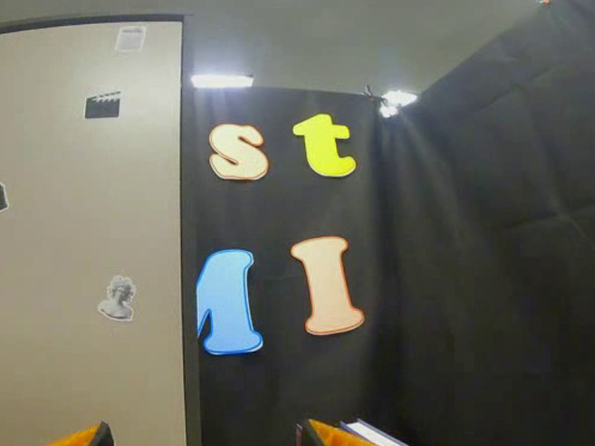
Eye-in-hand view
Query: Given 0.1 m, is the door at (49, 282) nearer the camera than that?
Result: No.
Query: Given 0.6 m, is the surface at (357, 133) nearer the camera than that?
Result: No.
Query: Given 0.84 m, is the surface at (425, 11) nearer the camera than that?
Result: No.
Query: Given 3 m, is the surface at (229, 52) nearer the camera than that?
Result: Yes.
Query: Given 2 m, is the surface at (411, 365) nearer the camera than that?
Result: Yes.
